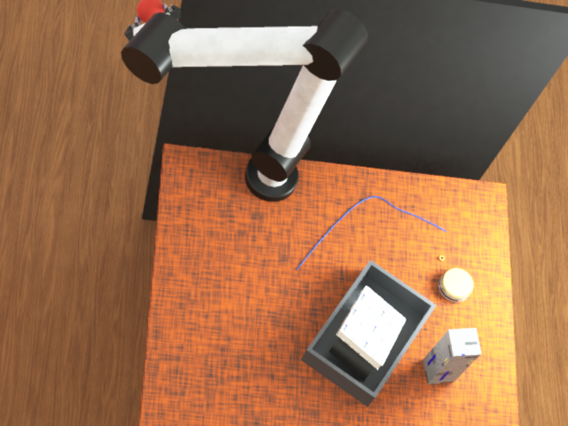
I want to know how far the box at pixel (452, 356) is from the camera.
9.5 feet.

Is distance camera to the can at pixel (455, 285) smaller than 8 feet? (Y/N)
N.

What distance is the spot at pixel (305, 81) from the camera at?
9.0 feet.

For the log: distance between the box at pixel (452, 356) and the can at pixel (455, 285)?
1.0 feet.

